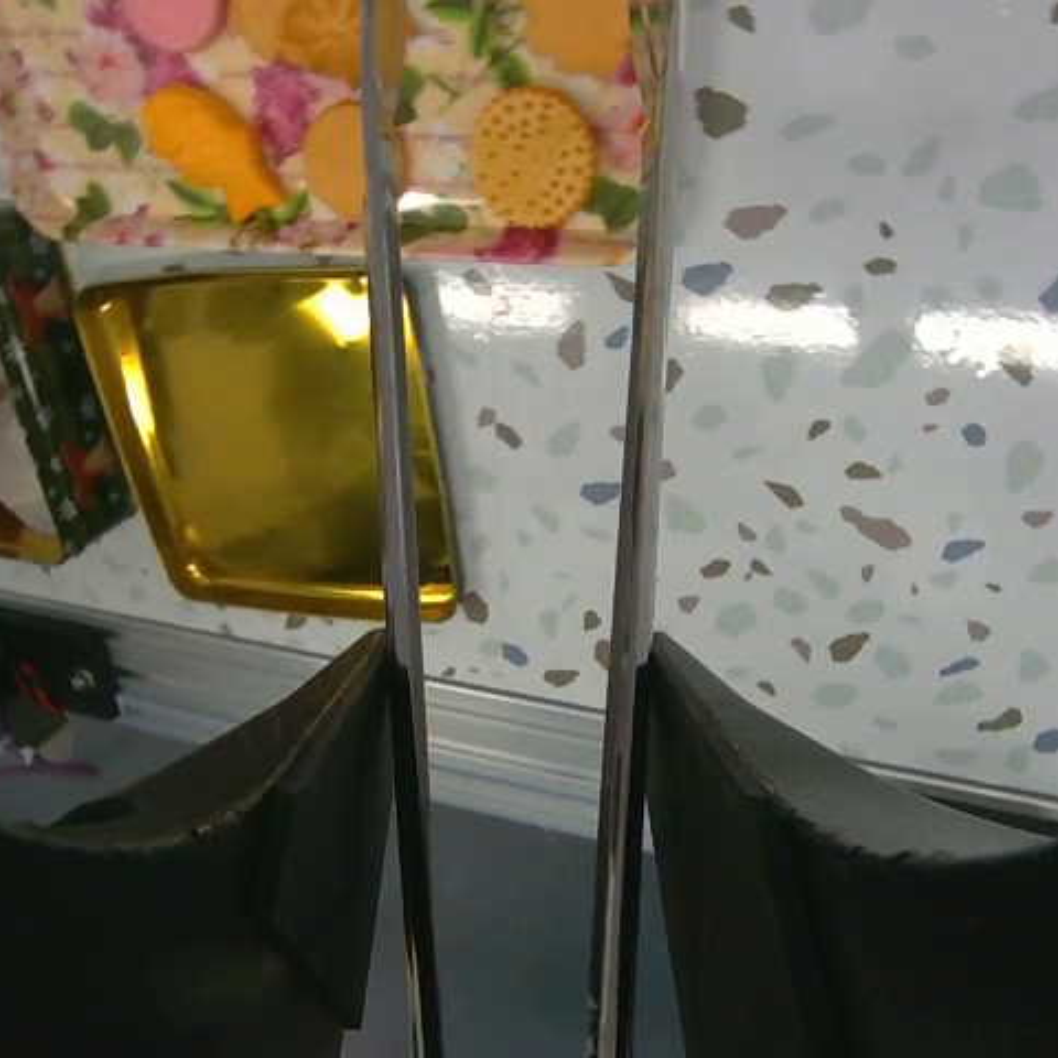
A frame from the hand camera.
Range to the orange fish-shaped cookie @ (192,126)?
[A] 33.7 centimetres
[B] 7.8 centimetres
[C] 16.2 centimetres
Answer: [A] 33.7 centimetres
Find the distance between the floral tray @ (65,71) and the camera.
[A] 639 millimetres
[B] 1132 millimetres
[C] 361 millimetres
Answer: [C] 361 millimetres
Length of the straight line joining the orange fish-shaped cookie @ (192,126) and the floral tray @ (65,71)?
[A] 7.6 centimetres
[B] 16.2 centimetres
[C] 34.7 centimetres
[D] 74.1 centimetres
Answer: [A] 7.6 centimetres
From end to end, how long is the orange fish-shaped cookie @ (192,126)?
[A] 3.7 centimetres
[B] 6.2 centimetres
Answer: [B] 6.2 centimetres
